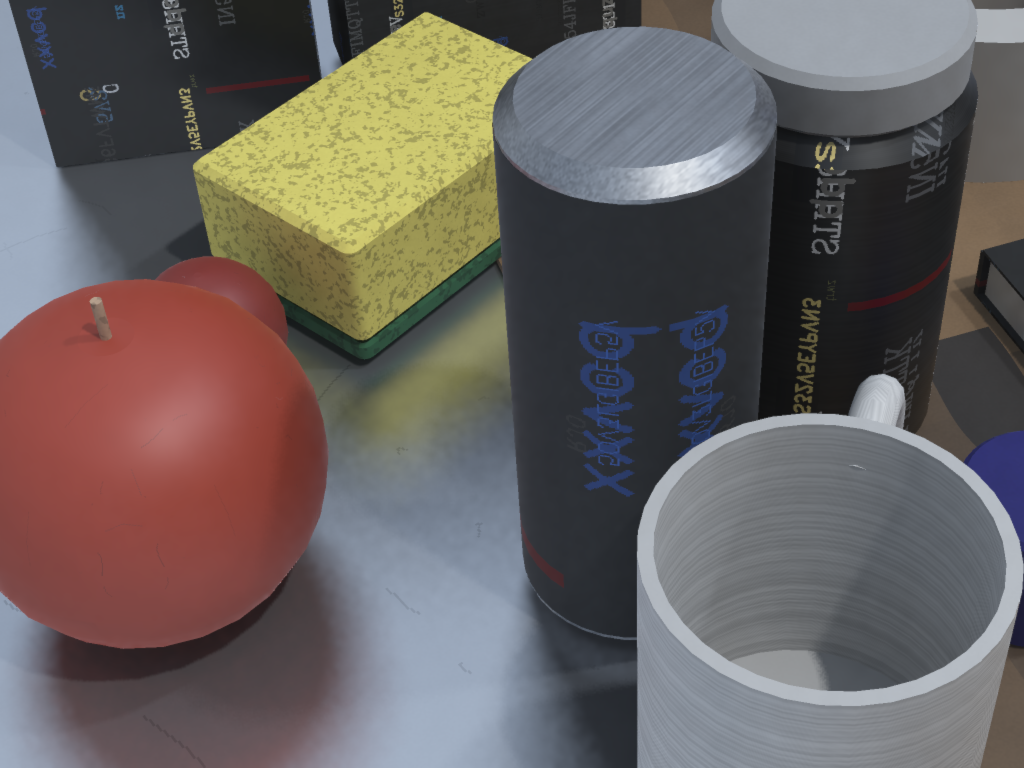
Input: What's the camera's distance to the can at <626, 289> (mm)? Answer in JSON.
Output: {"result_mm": 326}
Input: Can you estimate how far the surface at <94, 391> is from the jar at <858, 189> (mm)? Answer in JSON.
Output: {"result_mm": 164}
Input: How far does the jar at <858, 189> lie from the point of view of this shot (mm)? Answer in JSON.
Output: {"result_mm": 369}
